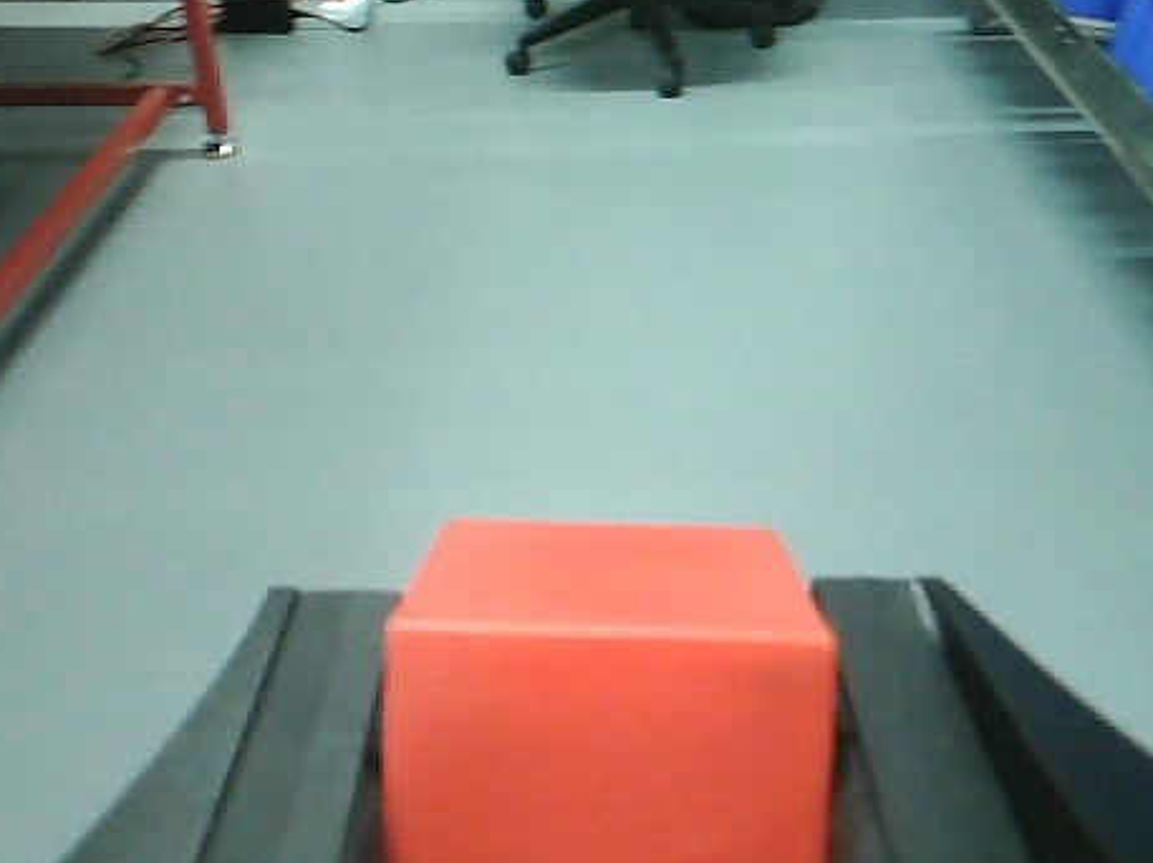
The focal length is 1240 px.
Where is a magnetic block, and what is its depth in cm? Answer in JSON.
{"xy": [609, 695], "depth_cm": 9.3}
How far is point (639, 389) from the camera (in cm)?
183.4
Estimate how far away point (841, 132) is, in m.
2.564
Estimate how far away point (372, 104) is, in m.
2.774
